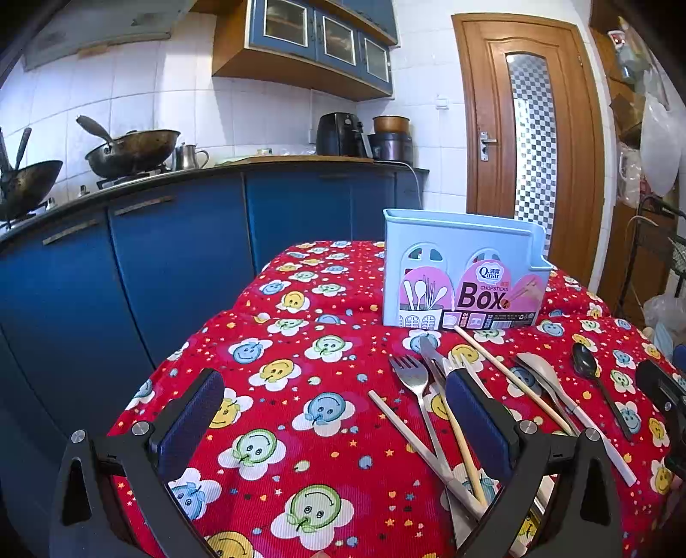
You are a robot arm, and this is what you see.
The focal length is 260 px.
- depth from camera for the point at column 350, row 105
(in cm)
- That's 151.1 centimeters.
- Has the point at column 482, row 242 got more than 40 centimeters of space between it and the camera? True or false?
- False.
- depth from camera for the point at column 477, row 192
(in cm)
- Somewhere near 132.2 centimeters.
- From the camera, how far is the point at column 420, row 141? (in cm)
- It's 141.6 centimeters away.
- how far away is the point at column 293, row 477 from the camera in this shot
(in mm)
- Its depth is about 120 millimeters.
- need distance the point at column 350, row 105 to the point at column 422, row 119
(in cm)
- It comes to 52.5 centimeters.
